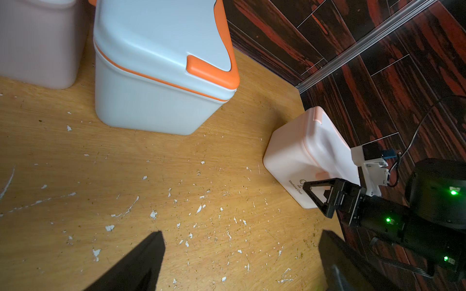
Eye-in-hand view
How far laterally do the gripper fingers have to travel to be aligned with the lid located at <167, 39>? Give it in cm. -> About 7.0 cm to the left.
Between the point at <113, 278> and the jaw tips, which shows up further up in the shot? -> In the shot, the jaw tips appear further up.
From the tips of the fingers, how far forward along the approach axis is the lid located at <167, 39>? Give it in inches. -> Approx. 5.0 in.
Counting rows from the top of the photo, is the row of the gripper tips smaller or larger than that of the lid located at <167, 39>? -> The row number is larger for the gripper tips.
